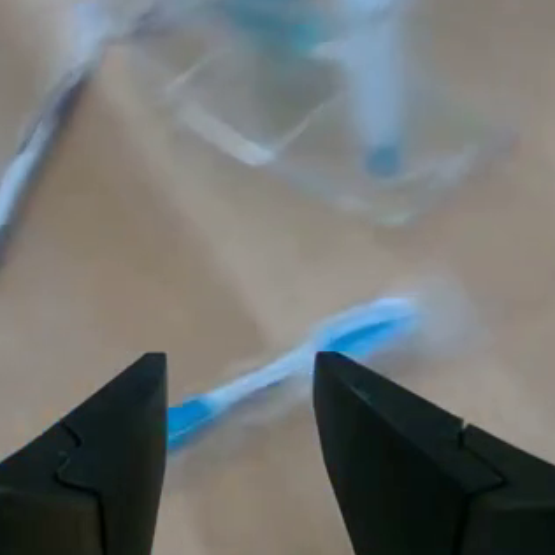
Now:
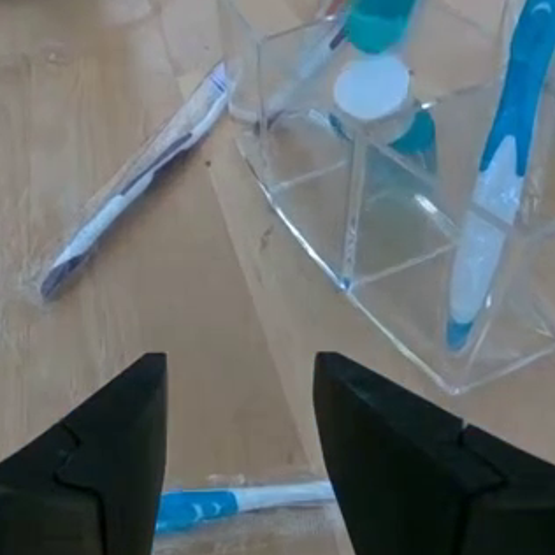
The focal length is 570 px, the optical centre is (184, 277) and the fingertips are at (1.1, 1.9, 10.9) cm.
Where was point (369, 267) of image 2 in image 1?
[283, 128]
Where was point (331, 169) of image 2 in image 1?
[221, 47]
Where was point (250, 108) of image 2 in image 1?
[126, 19]
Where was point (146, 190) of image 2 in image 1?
[52, 136]
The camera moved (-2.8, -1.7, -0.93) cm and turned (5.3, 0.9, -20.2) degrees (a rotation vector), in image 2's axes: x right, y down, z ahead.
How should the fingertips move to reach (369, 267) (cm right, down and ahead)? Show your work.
In image 1: (283, 128)
Lens distortion: small
With the camera's turn undone = (283, 128) rotated by (-5.3, -0.9, 20.2) degrees = (308, 223)
Disparity in x = 308 - 369 = -61 px
Pixels from centre = 308 - 184 = 124 px
Depth = (focal length × move right - pixels from centre × move ahead) / disparity = (570 × (-2.8) - 124 × (-0.93)) / (-61) = (-1596 - (-115.32)) / (-61) = -1480.68 / (-61) = 24.3 cm
Right of the camera = (x - centre x) × depth / focal length = (369 - 184) × 24.3 / 570 = 7.9 cm
Down from the camera = (y - centre y) × depth / focal length = (267 - 277) × 24.3 / 570 = -0.4 cm
Offset = (right, down, depth) - fingertips = (7.9, -0.4, 24.3) - (1.1, 1.9, 10.9) = (6.8, -2.3, 13.4) cm
Would the fingertips close on that exact spot? no
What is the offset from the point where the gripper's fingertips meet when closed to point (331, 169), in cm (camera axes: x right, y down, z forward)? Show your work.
In image 1: (221, 47)
Lens distortion: small
With the camera's turn undone = (221, 47) rotated by (-5.3, -0.9, 20.2) degrees = (277, 130)
Disparity in x = 277 - 331 = -54 px
Pixels from centre = 277 - 184 = 93 px
Depth = (focal length × move right - pixels from centre × move ahead) / disparity = (570 × (-2.8) - 93 × (-0.93)) / (-54) = (-1596 - (-86.49)) / (-54) = -1509.51 / (-54) = 28.0 cm
Right of the camera = (x - centre x) × depth / focal length = (331 - 184) × 28.0 / 570 = 7.2 cm
Down from the camera = (y - centre y) × depth / focal length = (169 - 277) × 28.0 / 570 = -5.3 cm
Offset = (right, down, depth) - fingertips = (7.2, -5.3, 28.0) - (1.1, 1.9, 10.9) = (6.1, -7.2, 17.1) cm
Would the fingertips close on that exact spot? no
